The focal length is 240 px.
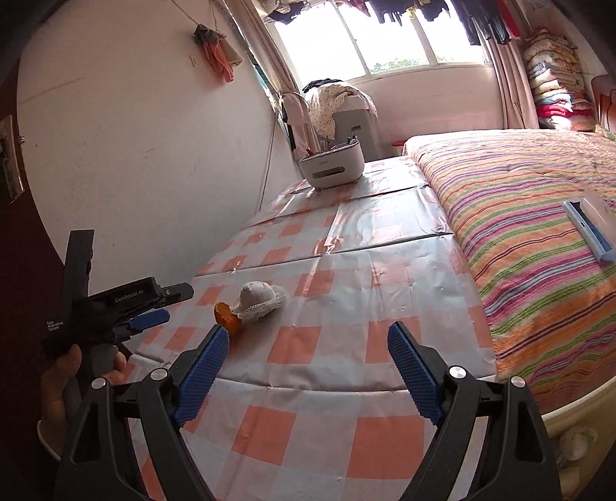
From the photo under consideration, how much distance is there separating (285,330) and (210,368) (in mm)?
202

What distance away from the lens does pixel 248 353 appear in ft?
0.91

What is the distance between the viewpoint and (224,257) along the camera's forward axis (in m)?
0.59

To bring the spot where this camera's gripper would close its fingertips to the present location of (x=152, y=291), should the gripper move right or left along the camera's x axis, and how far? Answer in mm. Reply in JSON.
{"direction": "left", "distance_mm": 134}

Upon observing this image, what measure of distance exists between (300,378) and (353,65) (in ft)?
9.07

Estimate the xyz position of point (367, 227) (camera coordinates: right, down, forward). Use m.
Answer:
(0.114, -0.065, 0.439)

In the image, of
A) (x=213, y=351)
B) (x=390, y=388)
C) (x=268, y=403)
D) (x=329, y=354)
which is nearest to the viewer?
(x=213, y=351)

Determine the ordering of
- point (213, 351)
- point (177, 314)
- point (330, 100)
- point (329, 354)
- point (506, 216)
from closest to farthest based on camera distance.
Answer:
point (213, 351)
point (329, 354)
point (506, 216)
point (177, 314)
point (330, 100)

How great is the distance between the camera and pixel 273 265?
1.476ft

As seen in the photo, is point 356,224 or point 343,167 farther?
point 343,167

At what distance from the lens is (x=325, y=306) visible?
302 mm

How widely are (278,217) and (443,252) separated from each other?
0.49 m

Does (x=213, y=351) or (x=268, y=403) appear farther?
(x=268, y=403)

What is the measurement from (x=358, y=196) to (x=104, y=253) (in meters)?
0.72

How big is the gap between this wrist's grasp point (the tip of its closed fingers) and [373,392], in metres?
0.11

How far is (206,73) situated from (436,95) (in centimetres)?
222.4

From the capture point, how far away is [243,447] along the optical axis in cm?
16.6

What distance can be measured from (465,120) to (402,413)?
281.7 centimetres

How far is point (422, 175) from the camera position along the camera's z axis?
58.7 centimetres

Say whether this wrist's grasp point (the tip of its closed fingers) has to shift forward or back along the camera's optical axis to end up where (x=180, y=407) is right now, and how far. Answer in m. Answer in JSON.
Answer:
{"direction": "back", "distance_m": 0.066}

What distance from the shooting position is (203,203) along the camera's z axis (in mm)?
836

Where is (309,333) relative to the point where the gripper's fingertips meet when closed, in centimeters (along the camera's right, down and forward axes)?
(0.0, 4.8, 14.3)

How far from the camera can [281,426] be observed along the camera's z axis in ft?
0.59

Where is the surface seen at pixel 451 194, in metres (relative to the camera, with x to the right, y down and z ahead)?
(0.335, -0.160, 0.467)

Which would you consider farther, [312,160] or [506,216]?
[312,160]

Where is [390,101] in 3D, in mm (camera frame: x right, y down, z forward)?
(862, -1682, 1965)

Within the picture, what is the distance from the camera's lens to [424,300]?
244mm
